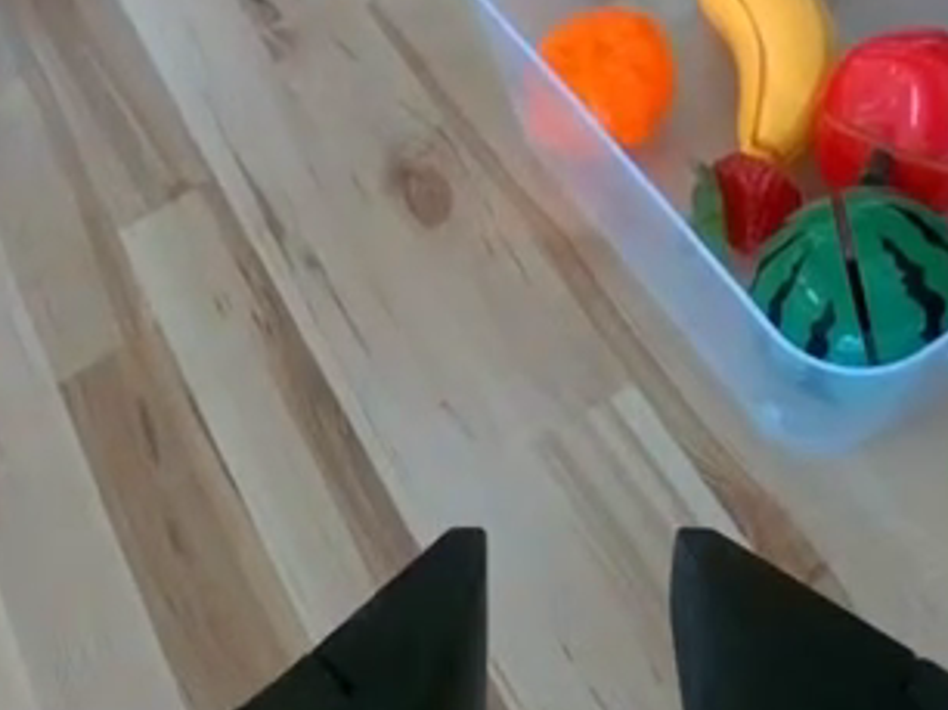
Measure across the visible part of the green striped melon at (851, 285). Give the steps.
Actual span ≈ 5.4 cm
Opposite edges: (780, 333), (943, 224)
Span in the image = √((943 − 780)² + (333 − 224)²) = 196 px
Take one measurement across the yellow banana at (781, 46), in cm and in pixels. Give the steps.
Actual span ≈ 3.2 cm
Opposite edges: (736, 60), (834, 30)
Span in the image = √((834 − 736)² + (60 − 30)²) = 102 px
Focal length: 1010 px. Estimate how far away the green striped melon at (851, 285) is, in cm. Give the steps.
Depth = focal length × actual span / span in the image = 1010 × 5.4 / 196 = 27.8 cm
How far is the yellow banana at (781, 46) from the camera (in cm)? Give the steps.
Depth = focal length × actual span / span in the image = 1010 × 3.2 / 102 = 31.7 cm
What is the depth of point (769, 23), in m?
0.332
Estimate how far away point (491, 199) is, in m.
0.366
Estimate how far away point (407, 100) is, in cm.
39.1
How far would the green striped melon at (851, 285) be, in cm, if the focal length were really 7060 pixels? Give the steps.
Depth = focal length × actual span / span in the image = 7060 × 5.4 / 196 = 194.5 cm
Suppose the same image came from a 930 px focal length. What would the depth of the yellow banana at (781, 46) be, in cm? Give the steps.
Depth = focal length × actual span / span in the image = 930 × 3.2 / 102 = 29.2 cm
